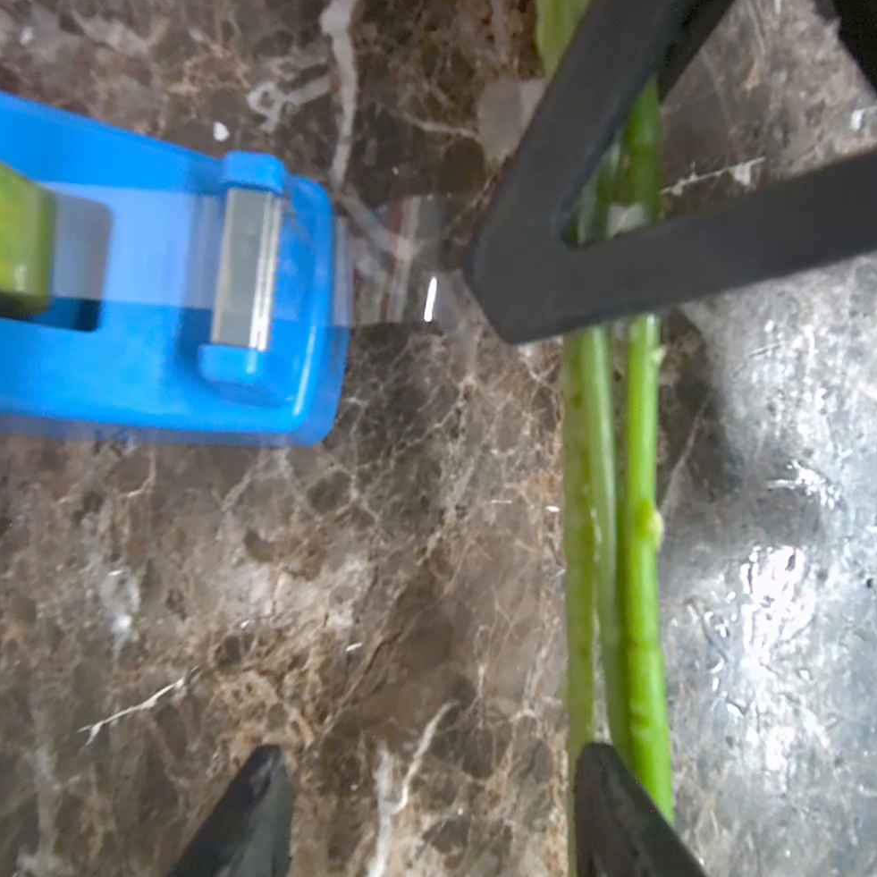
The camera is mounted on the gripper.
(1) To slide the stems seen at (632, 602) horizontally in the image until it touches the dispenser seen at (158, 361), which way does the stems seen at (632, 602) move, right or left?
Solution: left
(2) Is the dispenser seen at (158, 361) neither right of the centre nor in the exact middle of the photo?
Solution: yes
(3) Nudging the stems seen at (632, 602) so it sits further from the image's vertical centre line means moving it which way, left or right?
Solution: right
